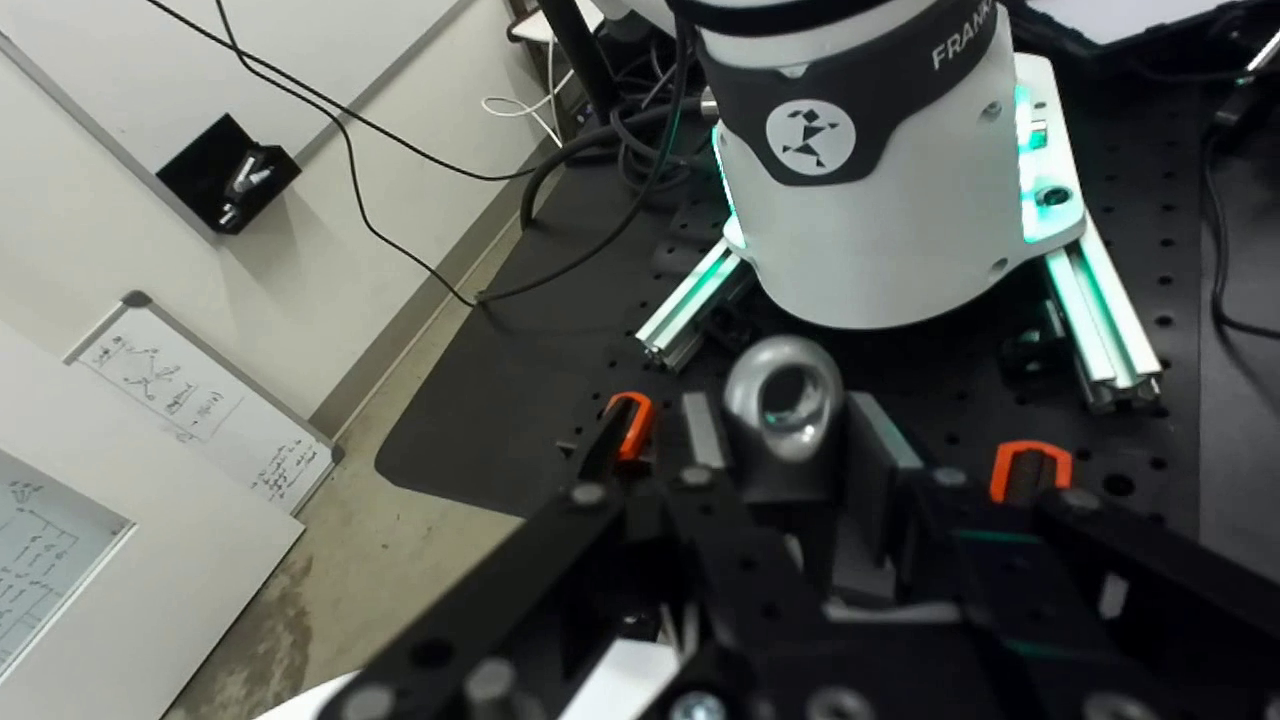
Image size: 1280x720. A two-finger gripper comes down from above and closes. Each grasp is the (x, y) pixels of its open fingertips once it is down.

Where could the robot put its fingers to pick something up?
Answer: [[565, 452], [666, 459]]

